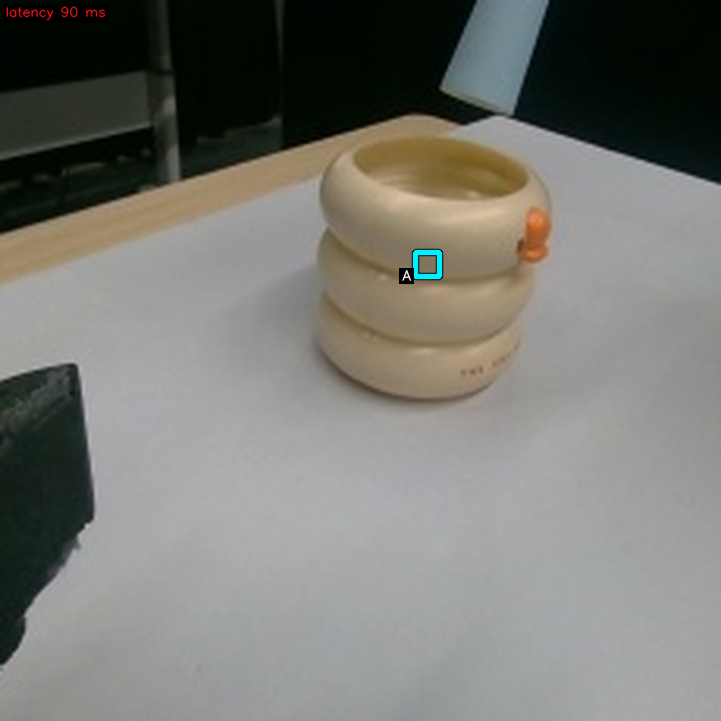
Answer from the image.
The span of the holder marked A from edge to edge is 10 cm.
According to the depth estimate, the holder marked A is 27 cm from the camera.
